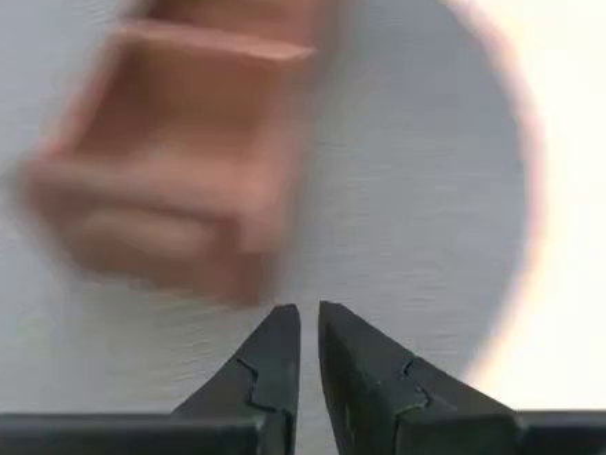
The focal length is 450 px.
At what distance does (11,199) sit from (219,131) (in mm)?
94

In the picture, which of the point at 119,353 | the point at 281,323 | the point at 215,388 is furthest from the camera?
the point at 119,353

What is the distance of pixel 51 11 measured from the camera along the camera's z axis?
0.236 m

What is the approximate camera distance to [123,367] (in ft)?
0.498

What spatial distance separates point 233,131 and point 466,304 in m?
0.115

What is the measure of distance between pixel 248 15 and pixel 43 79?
11.5 cm

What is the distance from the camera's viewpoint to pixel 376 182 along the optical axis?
20.4 centimetres

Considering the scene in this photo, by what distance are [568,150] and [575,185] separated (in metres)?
0.020

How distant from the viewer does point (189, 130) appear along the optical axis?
0.179 meters

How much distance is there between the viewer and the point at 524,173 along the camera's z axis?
0.216m

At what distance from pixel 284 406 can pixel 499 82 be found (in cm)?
23.5

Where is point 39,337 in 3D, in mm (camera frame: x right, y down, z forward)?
(-96, 40, 153)

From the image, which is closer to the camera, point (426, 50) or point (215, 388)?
point (215, 388)

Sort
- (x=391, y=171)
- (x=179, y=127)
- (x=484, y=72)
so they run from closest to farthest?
(x=179, y=127)
(x=391, y=171)
(x=484, y=72)

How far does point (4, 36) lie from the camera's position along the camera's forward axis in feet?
0.732

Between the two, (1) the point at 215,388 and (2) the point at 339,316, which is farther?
(2) the point at 339,316

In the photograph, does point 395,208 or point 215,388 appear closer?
point 215,388

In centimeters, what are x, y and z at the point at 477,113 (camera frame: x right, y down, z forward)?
(8.6, -5.7, 23.1)

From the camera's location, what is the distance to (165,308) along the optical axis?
164 mm

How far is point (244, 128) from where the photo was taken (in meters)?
0.179

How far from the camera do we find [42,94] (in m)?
0.207

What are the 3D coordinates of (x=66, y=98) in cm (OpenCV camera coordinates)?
(-11.5, -6.3, 20.7)
